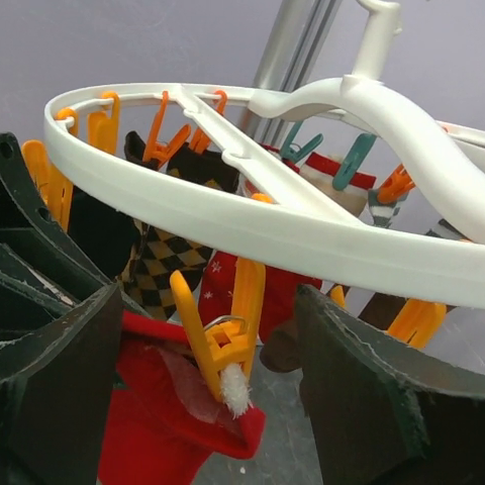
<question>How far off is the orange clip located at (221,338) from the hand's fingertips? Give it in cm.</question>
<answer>Around 1.7 centimetres to the orange clip located at (221,338).</answer>
